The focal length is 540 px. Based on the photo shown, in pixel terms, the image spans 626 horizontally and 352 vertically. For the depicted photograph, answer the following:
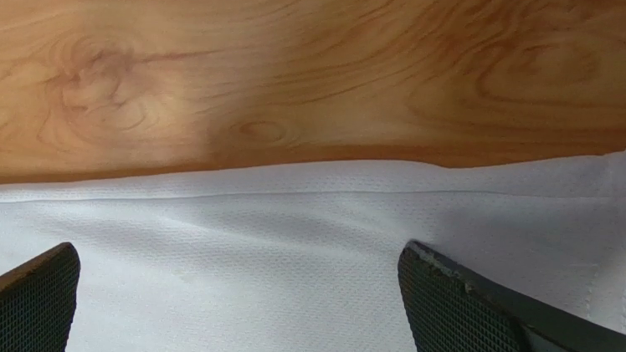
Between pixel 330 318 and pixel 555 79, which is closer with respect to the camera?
pixel 555 79

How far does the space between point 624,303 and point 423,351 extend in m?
0.052

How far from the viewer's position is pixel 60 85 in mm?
165

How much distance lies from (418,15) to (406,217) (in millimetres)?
53

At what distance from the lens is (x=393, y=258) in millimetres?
156

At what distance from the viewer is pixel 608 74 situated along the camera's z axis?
0.124 metres

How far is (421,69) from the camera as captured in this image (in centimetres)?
13.3

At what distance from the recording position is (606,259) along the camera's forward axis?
14.0 centimetres

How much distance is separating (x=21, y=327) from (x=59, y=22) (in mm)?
97

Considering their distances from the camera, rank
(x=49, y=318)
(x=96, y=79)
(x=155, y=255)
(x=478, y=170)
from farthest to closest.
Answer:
(x=155, y=255), (x=96, y=79), (x=478, y=170), (x=49, y=318)

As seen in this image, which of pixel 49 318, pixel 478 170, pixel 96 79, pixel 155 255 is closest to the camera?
pixel 49 318

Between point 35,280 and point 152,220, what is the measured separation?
0.069 m

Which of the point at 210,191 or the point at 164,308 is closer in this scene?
the point at 210,191

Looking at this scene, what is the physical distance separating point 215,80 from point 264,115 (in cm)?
1.7

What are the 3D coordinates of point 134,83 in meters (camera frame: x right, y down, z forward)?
(-0.054, -0.028, 0.157)

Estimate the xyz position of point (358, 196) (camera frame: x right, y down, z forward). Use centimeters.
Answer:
(1.2, 0.6, 15.1)

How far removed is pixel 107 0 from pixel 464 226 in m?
0.116

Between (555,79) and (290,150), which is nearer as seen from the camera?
(555,79)

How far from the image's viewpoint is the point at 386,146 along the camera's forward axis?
14.4cm

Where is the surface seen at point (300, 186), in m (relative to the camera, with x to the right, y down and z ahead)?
(-0.004, 0.003, 0.155)

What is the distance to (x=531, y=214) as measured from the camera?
0.140m

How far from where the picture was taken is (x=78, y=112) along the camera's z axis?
16.7 centimetres

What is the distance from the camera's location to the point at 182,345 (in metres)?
0.197
